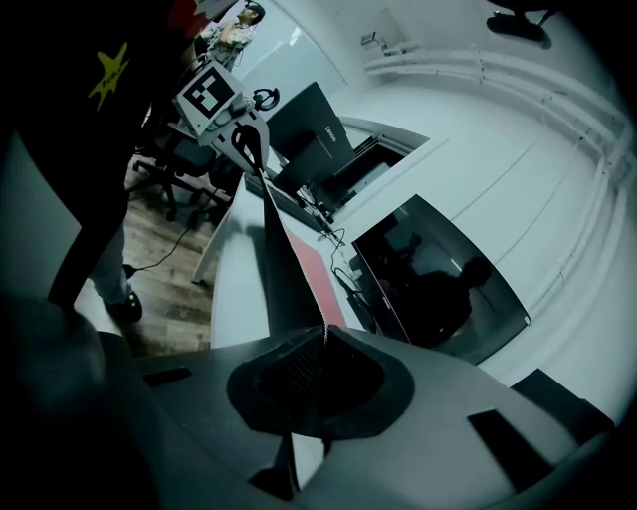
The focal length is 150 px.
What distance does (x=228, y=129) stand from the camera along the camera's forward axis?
171 mm

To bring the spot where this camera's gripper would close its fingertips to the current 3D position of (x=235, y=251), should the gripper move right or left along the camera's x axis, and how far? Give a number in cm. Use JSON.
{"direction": "left", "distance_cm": 16.2}

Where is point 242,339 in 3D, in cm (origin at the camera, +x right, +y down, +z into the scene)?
(-11.3, 11.8, 17.4)

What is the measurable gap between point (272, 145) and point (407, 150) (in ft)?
4.079

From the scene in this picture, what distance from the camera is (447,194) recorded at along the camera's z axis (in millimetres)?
680

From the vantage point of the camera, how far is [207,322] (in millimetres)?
712

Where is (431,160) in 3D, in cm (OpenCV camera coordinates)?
(71.5, -62.1, 79.6)

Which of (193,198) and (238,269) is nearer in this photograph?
(238,269)

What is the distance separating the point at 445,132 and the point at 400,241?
3.572 feet

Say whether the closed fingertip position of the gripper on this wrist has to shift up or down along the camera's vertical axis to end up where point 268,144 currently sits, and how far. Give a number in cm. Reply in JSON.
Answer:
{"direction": "up", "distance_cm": 25.0}

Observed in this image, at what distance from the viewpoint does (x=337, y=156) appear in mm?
810

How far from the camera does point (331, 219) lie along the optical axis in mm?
916

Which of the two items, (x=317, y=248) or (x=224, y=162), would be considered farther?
(x=224, y=162)

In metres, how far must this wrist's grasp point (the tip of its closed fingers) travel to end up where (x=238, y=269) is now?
0.201

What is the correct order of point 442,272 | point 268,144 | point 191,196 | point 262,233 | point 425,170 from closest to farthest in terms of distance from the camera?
point 268,144
point 262,233
point 442,272
point 425,170
point 191,196

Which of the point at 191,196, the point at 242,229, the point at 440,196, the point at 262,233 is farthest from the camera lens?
the point at 191,196

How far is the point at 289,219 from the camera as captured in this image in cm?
56.0

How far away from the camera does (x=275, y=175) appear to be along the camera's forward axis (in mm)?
742

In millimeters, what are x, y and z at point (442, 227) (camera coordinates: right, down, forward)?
(421, -92, 458)

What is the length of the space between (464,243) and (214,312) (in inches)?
25.90

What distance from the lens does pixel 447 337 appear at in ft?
1.081

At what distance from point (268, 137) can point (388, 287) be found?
21.36 inches

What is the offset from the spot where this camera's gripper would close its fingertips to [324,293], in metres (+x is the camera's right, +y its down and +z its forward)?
(0.007, 0.063, 0.318)

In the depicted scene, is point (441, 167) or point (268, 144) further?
point (441, 167)

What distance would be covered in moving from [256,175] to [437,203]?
888 mm

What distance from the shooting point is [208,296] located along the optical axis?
0.809m

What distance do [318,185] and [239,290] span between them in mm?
903
